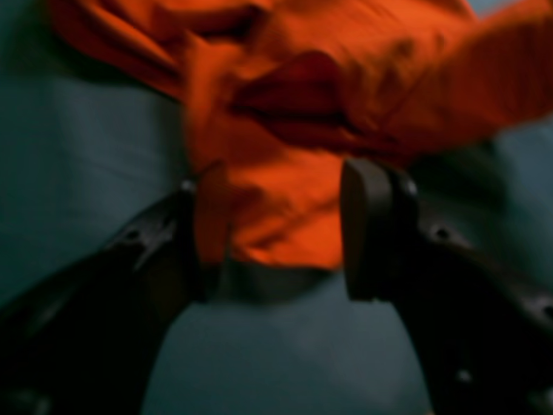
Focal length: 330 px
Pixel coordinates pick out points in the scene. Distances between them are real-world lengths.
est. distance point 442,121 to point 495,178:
71 millimeters.
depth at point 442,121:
218 millimeters.
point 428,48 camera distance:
207 millimeters.
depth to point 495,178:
243 millimeters.
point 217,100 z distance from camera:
238 millimeters.
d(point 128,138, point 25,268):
103 millimeters.
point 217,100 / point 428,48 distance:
145 millimeters.
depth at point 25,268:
202 millimeters.
